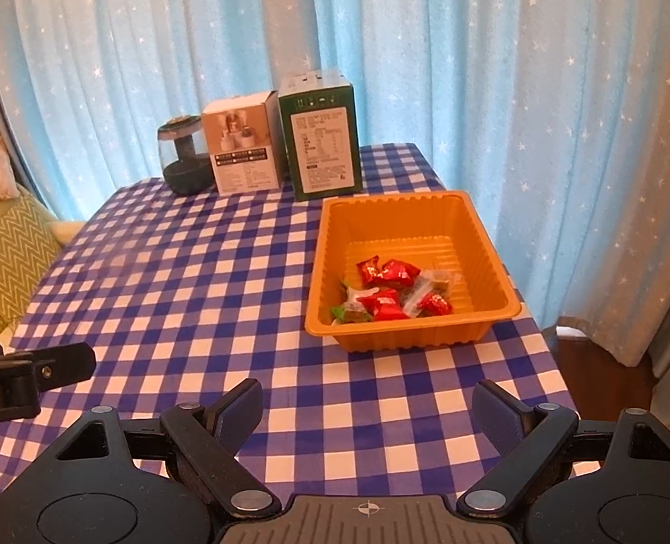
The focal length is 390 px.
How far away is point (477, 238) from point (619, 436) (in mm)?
438

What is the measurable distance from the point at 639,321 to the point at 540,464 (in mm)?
1378

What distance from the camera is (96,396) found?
0.42m

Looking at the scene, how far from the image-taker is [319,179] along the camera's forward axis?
711mm

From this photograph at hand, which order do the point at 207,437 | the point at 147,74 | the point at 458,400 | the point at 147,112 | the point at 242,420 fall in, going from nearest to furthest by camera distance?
the point at 207,437 < the point at 242,420 < the point at 458,400 < the point at 147,74 < the point at 147,112

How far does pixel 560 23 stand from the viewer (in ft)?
2.16

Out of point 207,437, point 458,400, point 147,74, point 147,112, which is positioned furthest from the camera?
point 147,112

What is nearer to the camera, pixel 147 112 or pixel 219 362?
pixel 219 362

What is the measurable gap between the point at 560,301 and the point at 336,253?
39.40 inches

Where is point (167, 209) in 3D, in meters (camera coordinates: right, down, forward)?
(-0.361, -0.137, 0.800)

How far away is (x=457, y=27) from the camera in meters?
0.79

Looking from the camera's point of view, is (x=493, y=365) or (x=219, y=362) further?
(x=219, y=362)

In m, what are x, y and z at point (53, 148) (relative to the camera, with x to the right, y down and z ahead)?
(-1.106, -0.490, 1.221)

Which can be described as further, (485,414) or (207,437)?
(485,414)

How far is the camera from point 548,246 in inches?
39.68

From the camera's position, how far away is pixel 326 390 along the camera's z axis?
40.0cm

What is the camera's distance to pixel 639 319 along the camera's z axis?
3.386 ft

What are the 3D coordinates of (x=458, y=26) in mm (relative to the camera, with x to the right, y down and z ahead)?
(277, -588, 786)

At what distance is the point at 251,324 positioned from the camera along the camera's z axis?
19.53 inches

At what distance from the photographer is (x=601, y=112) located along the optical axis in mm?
772

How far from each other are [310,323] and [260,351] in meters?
0.10

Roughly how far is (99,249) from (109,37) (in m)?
0.73

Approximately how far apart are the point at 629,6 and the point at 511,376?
0.91 m
